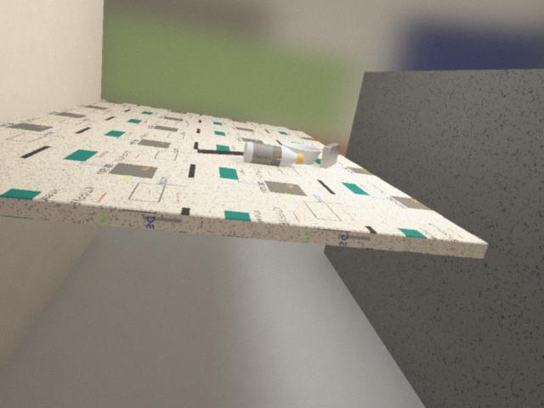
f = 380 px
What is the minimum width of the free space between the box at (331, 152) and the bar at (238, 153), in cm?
20 centimetres
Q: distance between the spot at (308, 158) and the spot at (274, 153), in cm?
15 centimetres
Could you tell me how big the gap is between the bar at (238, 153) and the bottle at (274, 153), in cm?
5 centimetres
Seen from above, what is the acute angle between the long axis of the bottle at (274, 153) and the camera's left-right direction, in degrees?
12°
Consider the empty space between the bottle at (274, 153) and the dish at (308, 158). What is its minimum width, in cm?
4 centimetres
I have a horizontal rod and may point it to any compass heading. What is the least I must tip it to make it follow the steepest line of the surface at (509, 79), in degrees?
90°
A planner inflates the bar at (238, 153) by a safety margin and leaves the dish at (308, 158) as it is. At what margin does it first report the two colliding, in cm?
10 centimetres
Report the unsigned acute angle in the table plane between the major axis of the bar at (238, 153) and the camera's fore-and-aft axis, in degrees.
56°
